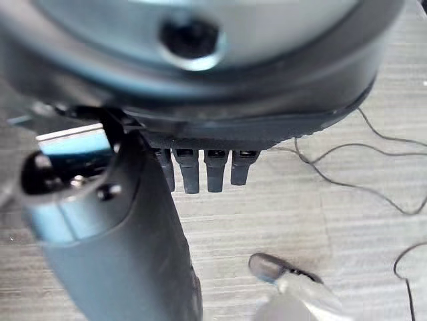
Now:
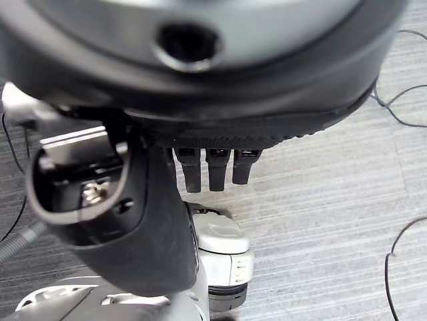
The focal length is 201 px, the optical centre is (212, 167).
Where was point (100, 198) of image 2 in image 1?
moved
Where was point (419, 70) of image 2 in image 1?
[350, 131]
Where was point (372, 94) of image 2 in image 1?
[300, 150]
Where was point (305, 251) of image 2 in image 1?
[220, 303]
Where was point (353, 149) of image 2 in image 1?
[278, 200]
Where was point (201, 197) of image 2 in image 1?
hidden
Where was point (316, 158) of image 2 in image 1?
[242, 204]
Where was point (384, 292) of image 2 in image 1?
out of view
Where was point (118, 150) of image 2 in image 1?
moved
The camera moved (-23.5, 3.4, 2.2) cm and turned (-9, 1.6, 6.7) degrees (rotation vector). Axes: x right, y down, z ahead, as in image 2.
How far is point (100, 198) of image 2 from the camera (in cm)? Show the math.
Same point in image 1: it moved, so can't triangulate
Depth by eye ≈ 5.1 cm
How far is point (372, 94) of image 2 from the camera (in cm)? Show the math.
Same point in image 1: (300, 150)
Lens distortion: small
With the camera's turn undone = (300, 150) rotated by (9, -1.6, -6.7) degrees = (291, 108)
Parallax in x = 291 − 372 = -81 px
Pixels from centre = 291 − 212 = 79 px
Depth = (focal length × move right − pixels from centre × move ahead) ÷ parallax = (201 × (-23.5) − 79 × 2.2) ÷ (-81) = (-4723.5 − 173.8) ÷ (-81) = -4897.3 ÷ (-81) = 60.5 cm
